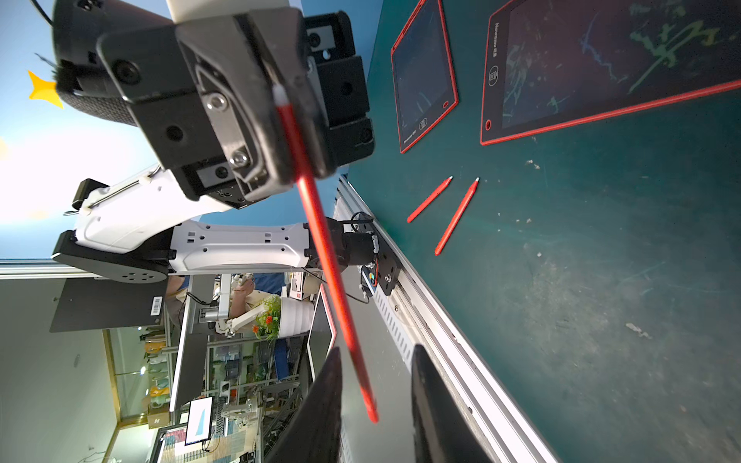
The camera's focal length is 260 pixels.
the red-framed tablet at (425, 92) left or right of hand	right
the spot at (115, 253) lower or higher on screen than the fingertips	higher
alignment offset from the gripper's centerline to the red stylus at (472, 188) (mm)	right: 117; down: 21
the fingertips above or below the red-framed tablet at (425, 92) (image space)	below
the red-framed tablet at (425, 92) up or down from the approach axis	up
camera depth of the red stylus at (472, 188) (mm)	315
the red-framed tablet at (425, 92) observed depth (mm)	412
